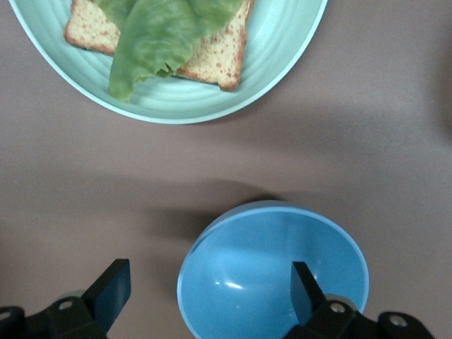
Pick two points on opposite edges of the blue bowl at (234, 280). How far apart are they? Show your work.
True span ~ 12.8 cm
Edge pixels: (181, 269), (367, 269)
Span in the image = 367 - 181 = 186 px
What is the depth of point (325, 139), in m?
0.22
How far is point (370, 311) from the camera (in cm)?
26.4
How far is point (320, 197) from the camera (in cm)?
23.1
